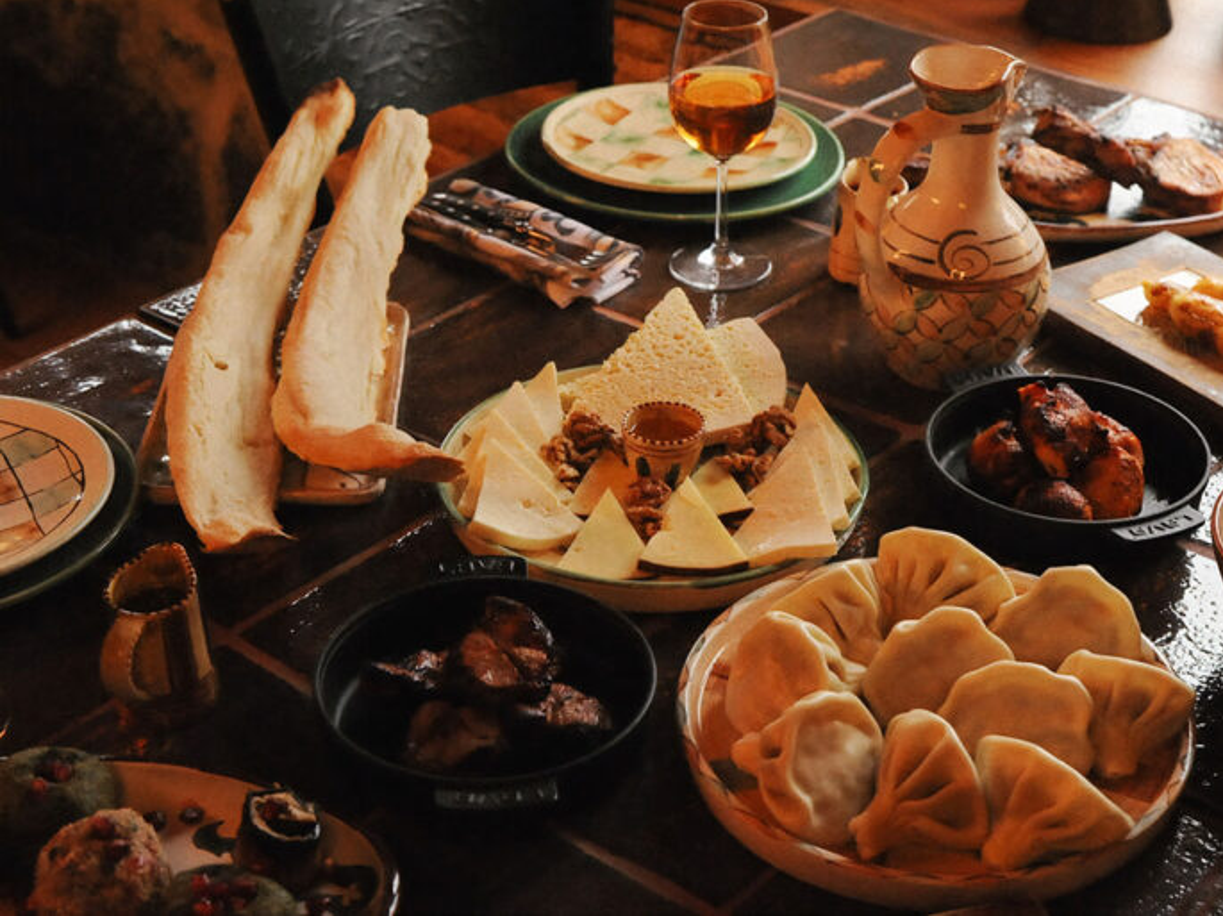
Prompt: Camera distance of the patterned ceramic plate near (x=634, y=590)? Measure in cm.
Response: 131.0 centimeters

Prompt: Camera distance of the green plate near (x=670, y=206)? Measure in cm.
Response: 180.1 centimeters

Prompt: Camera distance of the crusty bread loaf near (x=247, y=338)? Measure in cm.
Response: 145.7 centimeters

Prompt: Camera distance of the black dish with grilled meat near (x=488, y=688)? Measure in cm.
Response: 116.0 centimeters

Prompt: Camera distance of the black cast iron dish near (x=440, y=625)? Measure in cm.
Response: 125.2 centimeters

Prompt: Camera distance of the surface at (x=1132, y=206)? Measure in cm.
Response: 183.8 centimeters

